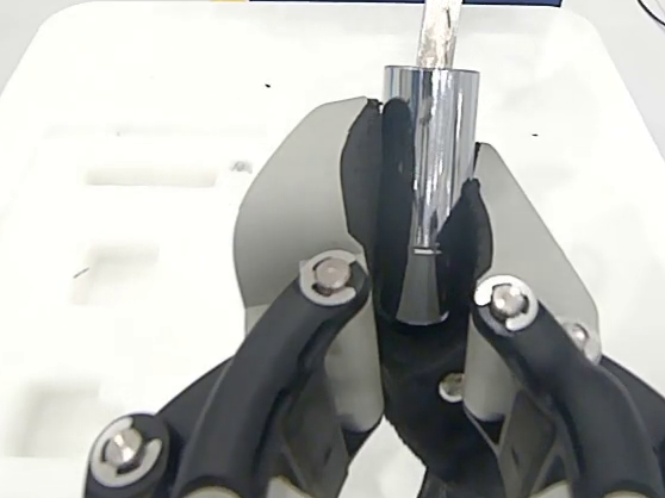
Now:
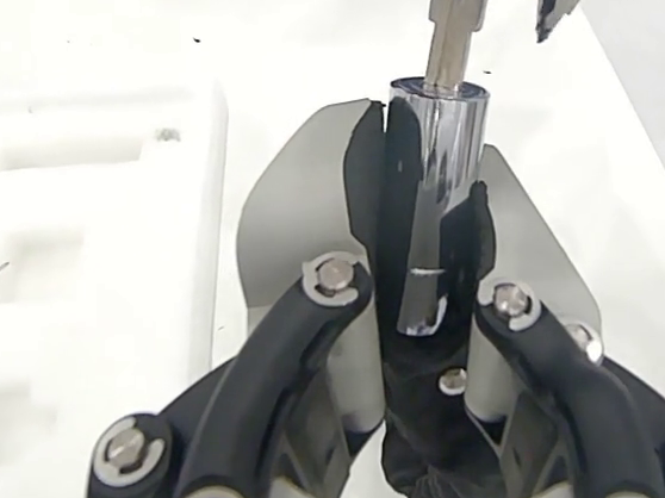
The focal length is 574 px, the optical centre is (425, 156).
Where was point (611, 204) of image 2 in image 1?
[650, 266]
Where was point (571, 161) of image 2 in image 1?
[612, 223]
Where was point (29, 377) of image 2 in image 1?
[98, 376]
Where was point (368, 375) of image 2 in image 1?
on the gripper
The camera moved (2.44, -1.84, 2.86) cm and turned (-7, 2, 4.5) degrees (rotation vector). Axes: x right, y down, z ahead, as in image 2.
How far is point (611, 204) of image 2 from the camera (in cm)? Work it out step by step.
Match in image 1: (650, 266)
Lens distortion: small
Corrected for the turn = (650, 266) rotated by (7, -2, -4.5) degrees = (629, 177)
Shift in y = 177 - 204 = -27 px
Pixels from centre = 177 - 156 = 21 px
Depth = (focal length × move down - pixels from centre × move ahead) / shift = (574 × (-1.84) - 21 × 2.86) / (-27) = (-1056.16 - 60.06) / (-27) = -1116.22 / (-27) = 41.3 cm
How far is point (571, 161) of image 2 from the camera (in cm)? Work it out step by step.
Match in image 1: (612, 223)
Lens distortion: small
Corrected for the turn = (612, 223) rotated by (7, -2, -4.5) degrees = (591, 138)
Shift in y = 138 - 161 = -23 px
Pixels from centre = 138 - 156 = -18 px
Depth = (focal length × move down - pixels from centre × move ahead) / shift = (574 × (-1.84) - (-18) × 2.86) / (-23) = (-1056.16 - (-51.48)) / (-23) = -1004.68 / (-23) = 43.7 cm
